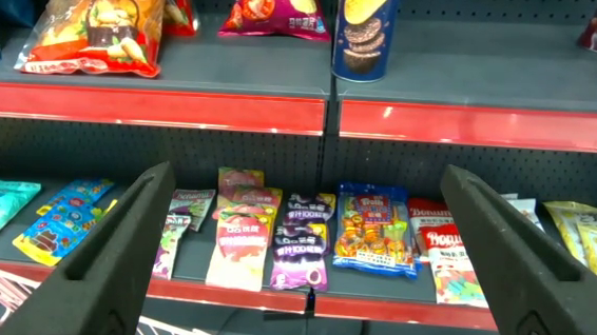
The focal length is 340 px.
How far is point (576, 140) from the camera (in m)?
0.356
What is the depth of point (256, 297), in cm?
64.8
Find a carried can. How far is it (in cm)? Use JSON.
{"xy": [367, 12], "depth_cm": 35.0}
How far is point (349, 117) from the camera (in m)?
0.375
